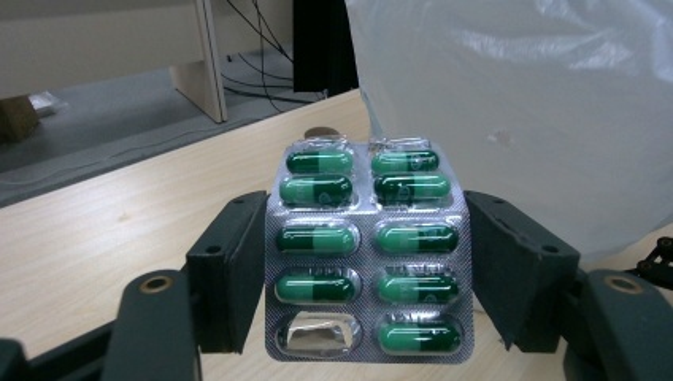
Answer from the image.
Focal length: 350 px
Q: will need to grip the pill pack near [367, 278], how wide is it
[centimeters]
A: 5.3 centimeters
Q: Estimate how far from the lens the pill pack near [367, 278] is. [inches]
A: 3.5 inches
